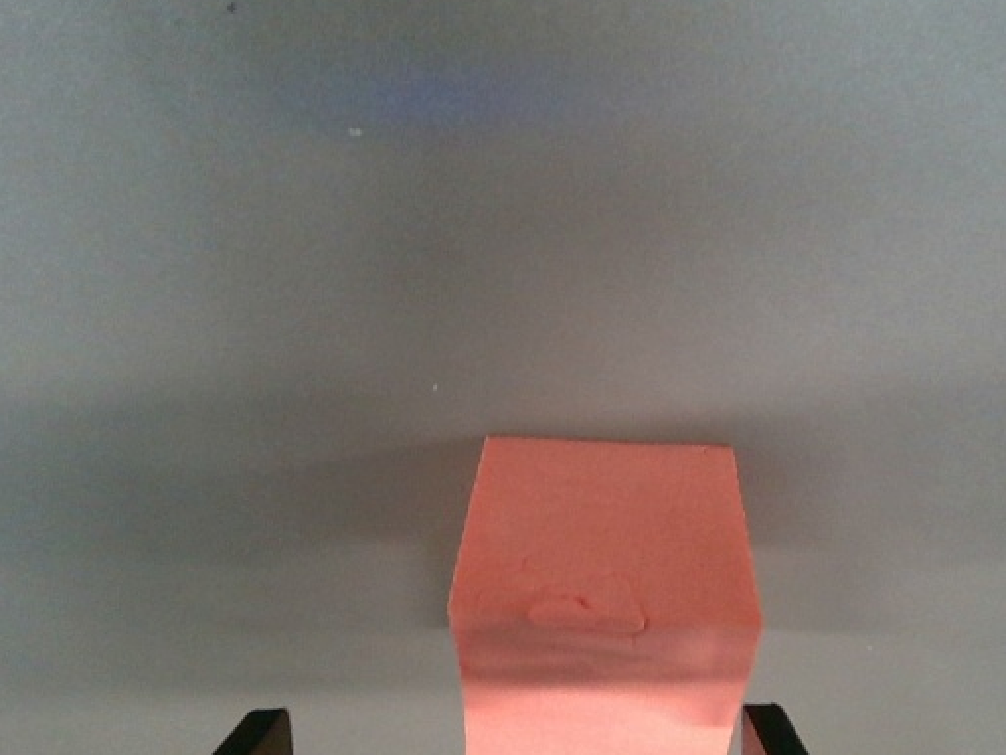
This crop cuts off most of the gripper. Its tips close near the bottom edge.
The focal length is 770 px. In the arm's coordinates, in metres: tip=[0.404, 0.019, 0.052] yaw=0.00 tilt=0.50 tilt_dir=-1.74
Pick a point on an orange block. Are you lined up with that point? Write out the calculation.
Orange block: at (603, 603)
Going straight down, the gripper lands at: (520, 724)
Error right in the picture ~ 0.018 m
Error up in the picture ~ 0.033 m
Picture right, in the arm's axes = (cos(yaw), sin(yaw)) = (cos(0.00), sin(0.00)) = (1.000, 0.000)
Picture up, in the arm's axes = (-sin(yaw), cos(yaw)) = (0.000, 1.000)
Move = error right * picture right + error up * picture up = 0.018 * (1.000, 0.000) + 0.033 * (0.000, 1.000) = (0.018, 0.033) m
New position = tip + move = (0.404, 0.019) + (0.018, 0.033) = (0.422, 0.052) m
Distance to move = sqrt(0.018**2 + 0.033**2) = 0.038 m
Lined up (within 0.02 m)? 0.038 >= 0.02, so no
